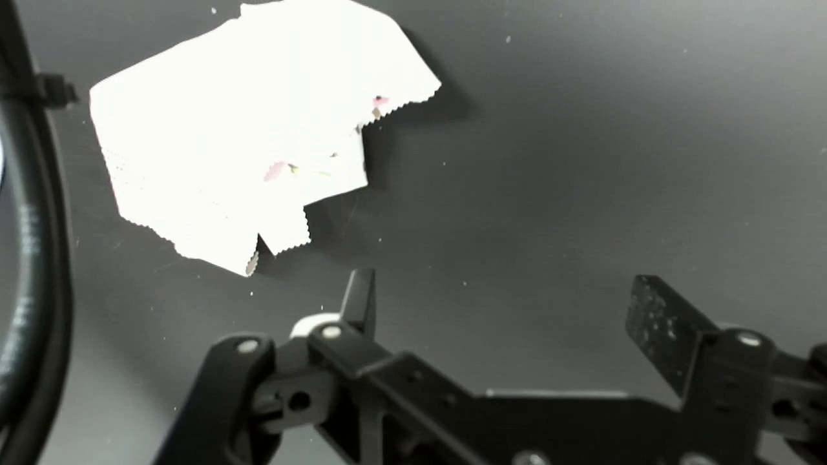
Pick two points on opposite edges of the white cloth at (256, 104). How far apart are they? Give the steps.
True size ~ 9.5 cm
Edge pixels: (216, 29), (309, 202)
Size in pixels = sqrt((309 - 216)**2 + (202 - 29)**2) = 196 px
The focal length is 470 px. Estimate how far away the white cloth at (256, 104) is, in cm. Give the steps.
Distance from the camera = focal length * true size / size in pixels = 470 * 9.5 / 196 = 22.8 cm
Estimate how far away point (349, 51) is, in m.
0.20
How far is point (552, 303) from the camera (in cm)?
24.0
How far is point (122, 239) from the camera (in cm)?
29.9
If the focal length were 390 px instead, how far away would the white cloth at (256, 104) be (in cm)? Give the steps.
Distance from the camera = focal length * true size / size in pixels = 390 * 9.5 / 196 = 18.9 cm
